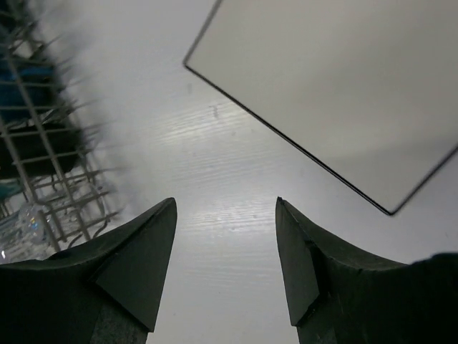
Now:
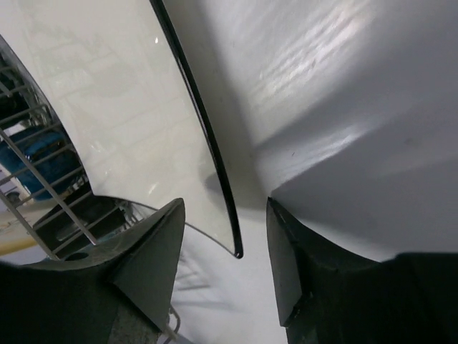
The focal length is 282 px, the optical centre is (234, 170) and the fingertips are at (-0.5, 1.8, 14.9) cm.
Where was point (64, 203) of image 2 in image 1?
[41, 127]
